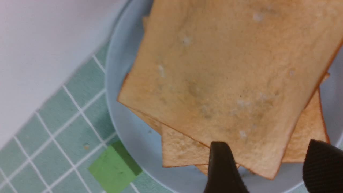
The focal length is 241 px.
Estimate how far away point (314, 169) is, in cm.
11.2
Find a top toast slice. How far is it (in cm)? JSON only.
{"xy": [227, 75], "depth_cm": 14.4}
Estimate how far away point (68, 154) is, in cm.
26.4
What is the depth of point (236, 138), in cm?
14.8
